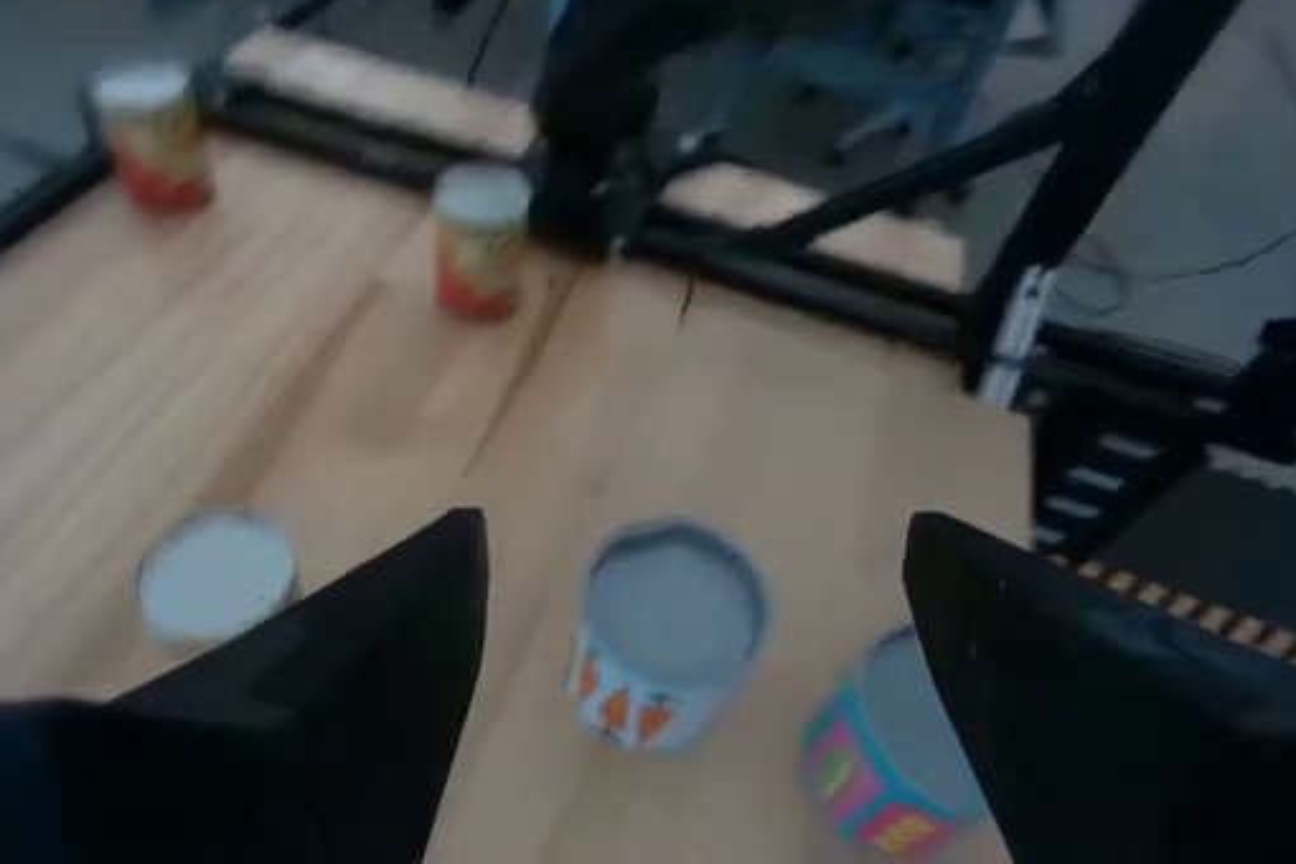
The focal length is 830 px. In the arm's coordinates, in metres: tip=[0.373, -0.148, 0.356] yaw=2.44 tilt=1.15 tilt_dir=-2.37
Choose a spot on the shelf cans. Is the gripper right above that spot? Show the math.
Shelf cans: at (669, 634)
Spot straight below the gripper: below the picture
Offset right in the picture ≈ 0.033 m
Offset up in the picture ≈ 0.082 m
Picture right, in the arm's axes = (cos(yaw), sin(yaw)) = (cos(2.44), sin(2.44)) = (-0.764, 0.645)
Picture up, in the arm's axes = (-sin(yaw), cos(yaw)) = (-0.645, -0.764)
Move = offset right · picture right + offset up · picture up = 0.033 · (-0.764, 0.645) + 0.082 · (-0.645, -0.764) = (-0.078, -0.041) m
Goal = tip + move = (0.373, -0.148) + (-0.078, -0.041) = (0.295, -0.189) m
Length of the move = √((-0.078)² + (-0.041)²) = 0.088 m
Lined up (within 0.02 m)? 0.088 ≥ 0.02, so no
